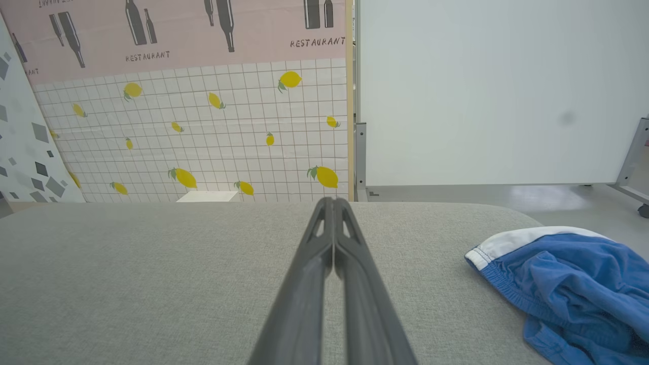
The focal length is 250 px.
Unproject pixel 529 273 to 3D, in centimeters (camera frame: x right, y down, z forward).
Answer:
(17.8, 8.1, 21.2)

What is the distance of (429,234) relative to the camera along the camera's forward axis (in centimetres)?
34.6

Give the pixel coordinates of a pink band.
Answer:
(178, 35)

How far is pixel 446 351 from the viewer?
202 millimetres

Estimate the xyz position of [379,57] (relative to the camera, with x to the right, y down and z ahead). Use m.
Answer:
(0.207, -0.460, 0.935)

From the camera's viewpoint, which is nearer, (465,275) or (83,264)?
(465,275)

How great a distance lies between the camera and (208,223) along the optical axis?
404 mm

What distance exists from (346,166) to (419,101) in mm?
390

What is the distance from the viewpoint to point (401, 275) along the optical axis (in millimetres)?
278

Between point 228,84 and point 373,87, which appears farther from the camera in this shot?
point 373,87

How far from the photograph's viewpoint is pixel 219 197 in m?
0.99

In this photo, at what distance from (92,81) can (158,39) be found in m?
0.34

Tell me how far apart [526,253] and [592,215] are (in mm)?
1184

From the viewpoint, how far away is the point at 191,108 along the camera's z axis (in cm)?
90.3

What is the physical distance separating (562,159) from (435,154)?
522mm

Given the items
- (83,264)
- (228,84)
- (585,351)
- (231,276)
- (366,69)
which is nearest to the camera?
(585,351)

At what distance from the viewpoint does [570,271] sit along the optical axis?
0.18 metres

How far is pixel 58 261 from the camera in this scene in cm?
32.7
